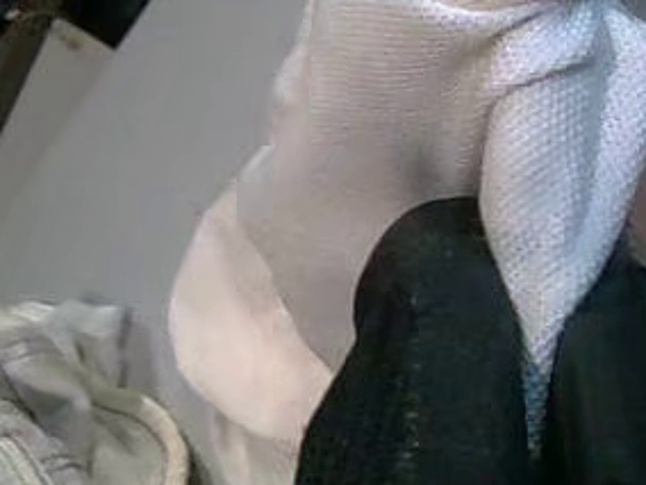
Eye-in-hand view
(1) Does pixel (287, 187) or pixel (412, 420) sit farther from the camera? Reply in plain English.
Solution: Pixel (287, 187) is more distant.
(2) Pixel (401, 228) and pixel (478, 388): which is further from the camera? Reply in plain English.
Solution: Pixel (401, 228), I'd say.
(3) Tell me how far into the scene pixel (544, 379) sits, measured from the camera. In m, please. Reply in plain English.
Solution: I'd say 0.067m.
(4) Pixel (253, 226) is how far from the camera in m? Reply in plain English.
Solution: Close to 0.122m.
